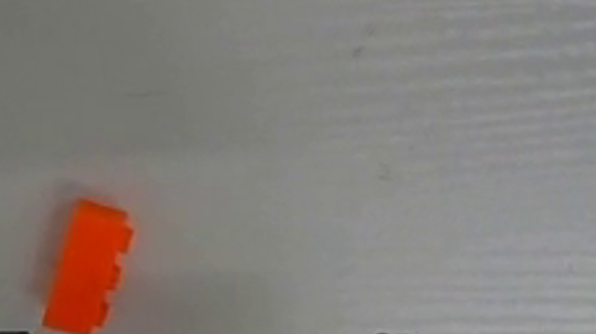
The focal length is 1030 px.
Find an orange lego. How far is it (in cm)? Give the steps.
Pixel: (100, 233)
Edge pixels: (70, 331), (108, 206)
Apparent span = sqrt((108 - 70)**2 + (331 - 206)**2) = 131 px
Real span ~ 2.5 cm
Depth = focal length * real span / apparent span = 1030 * 2.5 / 131 = 19.7 cm
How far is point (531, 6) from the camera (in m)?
0.179
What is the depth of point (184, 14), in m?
0.179
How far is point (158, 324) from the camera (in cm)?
20.0
